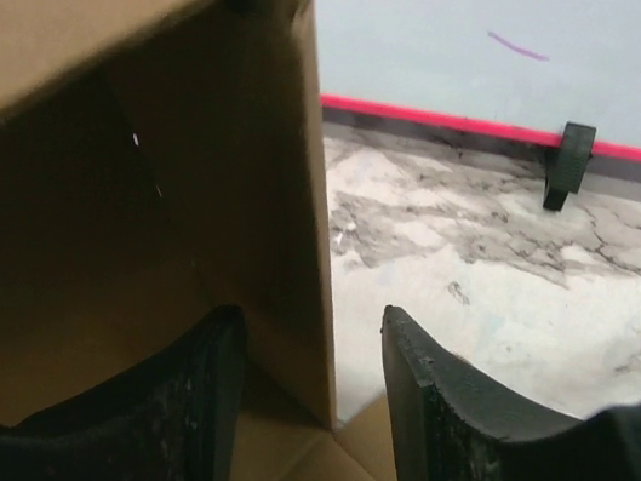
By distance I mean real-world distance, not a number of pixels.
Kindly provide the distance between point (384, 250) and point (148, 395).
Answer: It's about 17.6cm.
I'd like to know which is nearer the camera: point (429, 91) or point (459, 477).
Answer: Point (459, 477) is in front.
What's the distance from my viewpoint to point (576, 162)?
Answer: It's about 23.4cm away.
